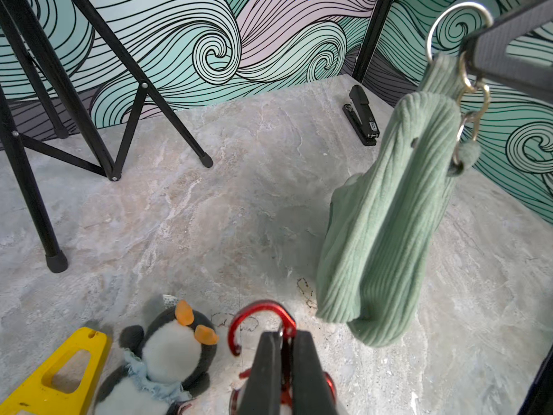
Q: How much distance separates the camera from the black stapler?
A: about 0.545 m
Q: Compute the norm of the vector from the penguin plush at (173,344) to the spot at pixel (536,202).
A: about 0.781 m
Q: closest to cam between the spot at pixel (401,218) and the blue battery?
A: I don't see the blue battery anywhere in the frame.
